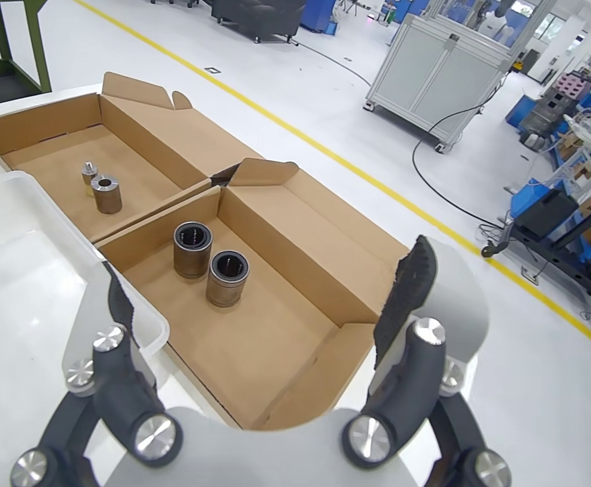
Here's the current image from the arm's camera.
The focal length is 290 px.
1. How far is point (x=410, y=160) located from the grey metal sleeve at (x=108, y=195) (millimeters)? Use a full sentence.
The direct distance between point (x=410, y=160) and the grey metal sleeve at (x=108, y=195) works out to 2479 mm.
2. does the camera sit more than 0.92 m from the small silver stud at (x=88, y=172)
No
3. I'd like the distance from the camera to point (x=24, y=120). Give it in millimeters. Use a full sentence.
The estimated depth of point (x=24, y=120) from the camera is 441 mm.
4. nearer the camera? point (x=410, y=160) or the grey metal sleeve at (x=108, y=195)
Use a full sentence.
Between the grey metal sleeve at (x=108, y=195) and point (x=410, y=160), the nearer to the camera turns out to be the grey metal sleeve at (x=108, y=195).
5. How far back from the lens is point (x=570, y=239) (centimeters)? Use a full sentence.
Measured from the camera, point (x=570, y=239) is 177.4 cm away.
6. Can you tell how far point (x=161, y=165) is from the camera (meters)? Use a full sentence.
Seen from the camera, point (x=161, y=165) lies at a depth of 0.518 m.
